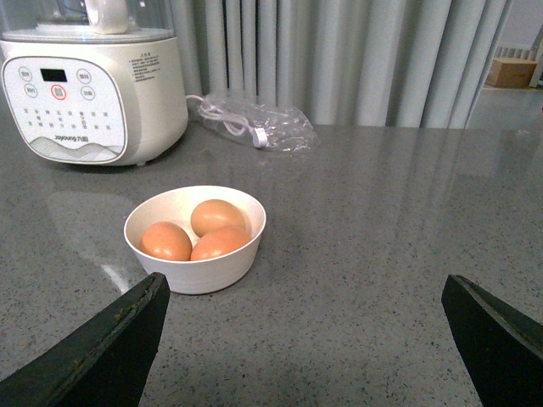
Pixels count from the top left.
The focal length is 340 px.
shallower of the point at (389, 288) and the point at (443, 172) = point at (389, 288)
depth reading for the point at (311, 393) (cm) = 21
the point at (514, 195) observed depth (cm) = 44
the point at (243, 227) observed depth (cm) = 31
